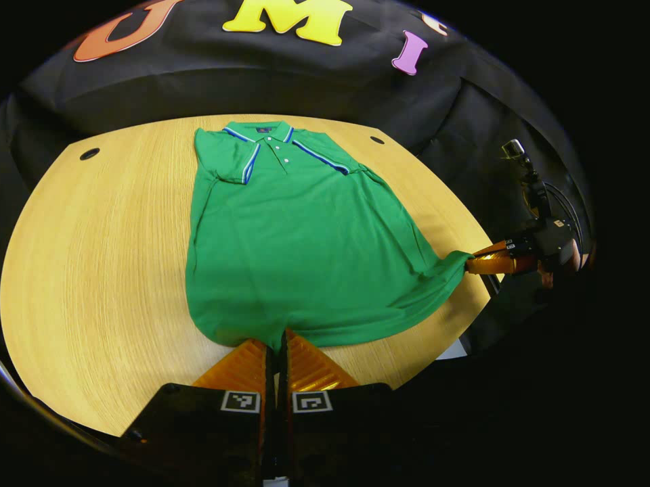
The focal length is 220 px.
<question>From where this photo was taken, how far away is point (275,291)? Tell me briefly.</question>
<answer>Depth: 210mm.</answer>
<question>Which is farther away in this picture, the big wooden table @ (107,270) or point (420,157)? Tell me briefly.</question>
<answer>Looks like point (420,157).</answer>
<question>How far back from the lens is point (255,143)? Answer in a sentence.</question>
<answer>It's about 369mm away.</answer>
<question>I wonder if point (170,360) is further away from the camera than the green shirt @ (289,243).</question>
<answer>nope</answer>
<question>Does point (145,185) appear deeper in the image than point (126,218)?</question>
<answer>yep</answer>
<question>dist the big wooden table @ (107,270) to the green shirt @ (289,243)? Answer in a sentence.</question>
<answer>It comes to 220mm.</answer>
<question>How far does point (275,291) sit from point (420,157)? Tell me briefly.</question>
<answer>Estimated: 1075mm.</answer>
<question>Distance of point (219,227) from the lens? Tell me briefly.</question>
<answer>Looks like 229mm.</answer>
